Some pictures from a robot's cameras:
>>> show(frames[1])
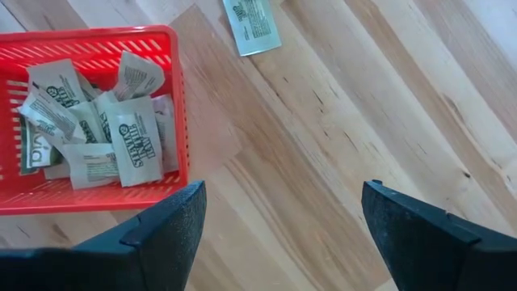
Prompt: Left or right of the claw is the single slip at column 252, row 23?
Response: left

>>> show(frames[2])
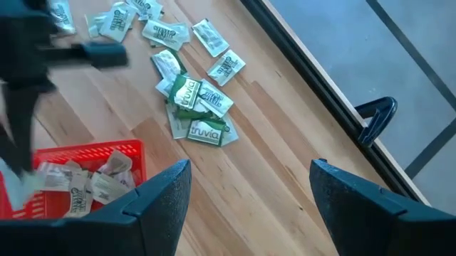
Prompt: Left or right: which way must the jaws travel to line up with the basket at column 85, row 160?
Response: left

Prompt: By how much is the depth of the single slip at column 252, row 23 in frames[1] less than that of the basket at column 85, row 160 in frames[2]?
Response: 10.0 centimeters

